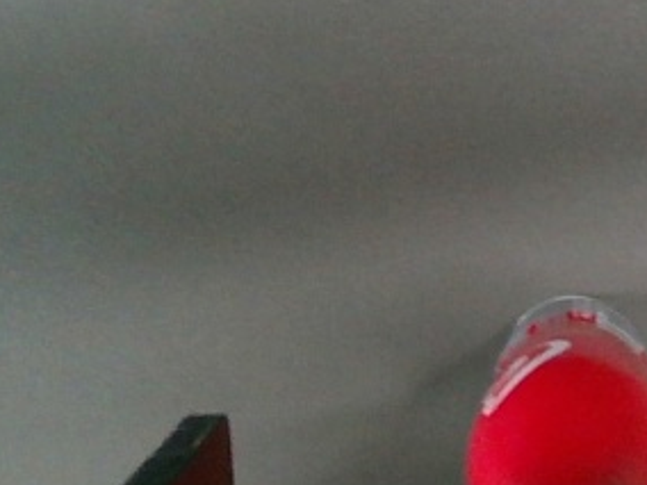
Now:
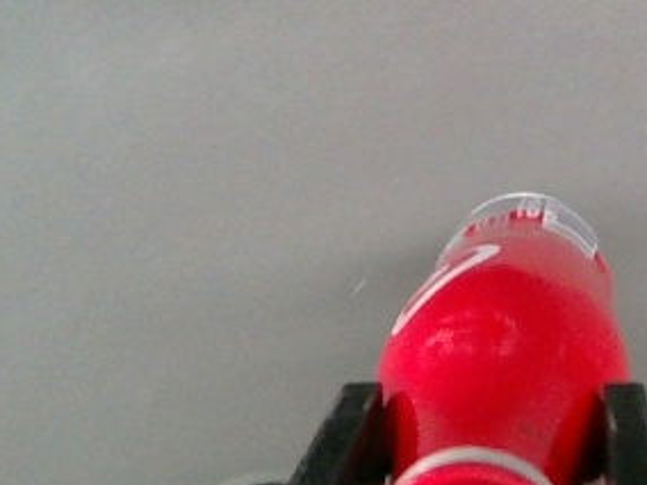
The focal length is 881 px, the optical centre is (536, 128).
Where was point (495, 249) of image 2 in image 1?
moved
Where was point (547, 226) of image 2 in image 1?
moved
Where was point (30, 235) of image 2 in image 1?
out of view
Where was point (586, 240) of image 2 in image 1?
moved
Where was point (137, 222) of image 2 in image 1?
out of view
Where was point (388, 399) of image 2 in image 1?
on the gripper
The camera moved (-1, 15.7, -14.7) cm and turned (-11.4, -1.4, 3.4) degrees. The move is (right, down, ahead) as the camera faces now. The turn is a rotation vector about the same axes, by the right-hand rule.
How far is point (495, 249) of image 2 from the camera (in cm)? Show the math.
In image 1: it moved, so can't triangulate
Estimated depth ≈ 17.7 cm
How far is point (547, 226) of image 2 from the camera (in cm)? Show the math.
In image 1: it moved, so can't triangulate
Estimated depth ≈ 21.3 cm
